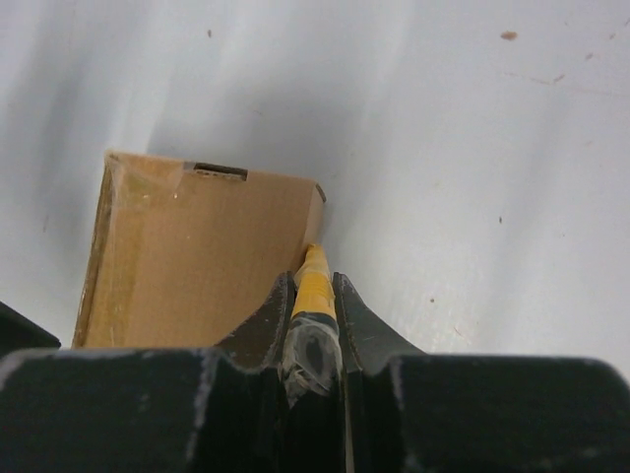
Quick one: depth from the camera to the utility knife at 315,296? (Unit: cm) 11.0cm
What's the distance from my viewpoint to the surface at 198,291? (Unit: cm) 17.0cm
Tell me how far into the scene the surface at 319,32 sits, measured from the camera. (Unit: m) 0.225m
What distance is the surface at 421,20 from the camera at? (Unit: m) 0.218m
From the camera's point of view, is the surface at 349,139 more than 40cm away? no
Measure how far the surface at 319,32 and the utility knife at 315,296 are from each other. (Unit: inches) 7.0in
